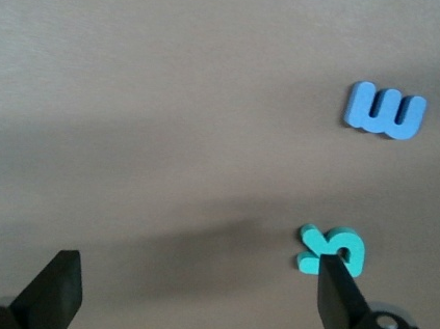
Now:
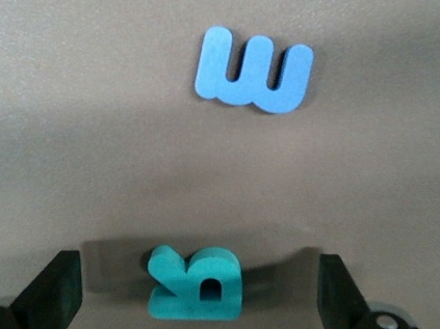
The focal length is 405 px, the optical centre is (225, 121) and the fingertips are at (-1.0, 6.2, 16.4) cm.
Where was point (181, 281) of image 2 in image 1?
[324, 249]
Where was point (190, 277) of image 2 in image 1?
[330, 246]
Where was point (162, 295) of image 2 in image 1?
[309, 257]
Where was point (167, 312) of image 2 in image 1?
[311, 269]
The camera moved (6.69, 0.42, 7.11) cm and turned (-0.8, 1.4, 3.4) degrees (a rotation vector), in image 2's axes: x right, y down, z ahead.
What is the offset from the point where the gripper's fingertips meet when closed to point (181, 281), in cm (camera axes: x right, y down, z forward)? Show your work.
In image 1: (324, 249)
Lens distortion: small
With the camera's turn undone = (324, 249) rotated by (0.8, -1.4, -3.4) degrees = (320, 236)
Parallax in x = 320 - 181 = 139 px
Pixels from centre = 320 - 225 = 95 px
Depth = (focal length * move right - pixels from centre * move ahead) / parallax = (405 * 6.69 - 95 * 7.11) / 139 = (2709.45 - 675.45) / 139 = 2034 / 139 = 14.6 cm
Right of the camera = (x - centre x) * depth / focal length = (181 - 225) * 14.6 / 405 = -1.6 cm
Down from the camera = (y - centre y) * depth / focal length = (281 - 121) * 14.6 / 405 = 5.8 cm
From the fingertips = (right, down, depth) - fingertips = (-1.6, 5.8, 14.6) - (-1.0, 6.2, 16.4) = (-0.6, -0.4, -1.8) cm
If I closed now, would that point be between the fingertips? yes
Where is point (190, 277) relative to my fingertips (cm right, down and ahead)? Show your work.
In image 1: (330, 246)
Lens distortion: small
With the camera's turn undone = (330, 246) rotated by (0.8, -1.4, -3.4) degrees = (326, 233)
Parallax in x = 326 - 190 = 136 px
Pixels from centre = 326 - 225 = 101 px
Depth = (focal length * move right - pixels from centre * move ahead) / parallax = (405 * 6.69 - 101 * 7.11) / 136 = (2709.45 - 718.11) / 136 = 1991.34 / 136 = 14.6 cm
Right of the camera = (x - centre x) * depth / focal length = (190 - 225) * 14.6 / 405 = -1.3 cm
Down from the camera = (y - centre y) * depth / focal length = (277 - 121) * 14.6 / 405 = 5.6 cm
From the fingertips = (right, down, depth) - fingertips = (-1.3, 5.6, 14.6) - (-1.0, 6.2, 16.4) = (-0.3, -0.6, -1.8) cm
If I closed now, would that point be between the fingertips? yes
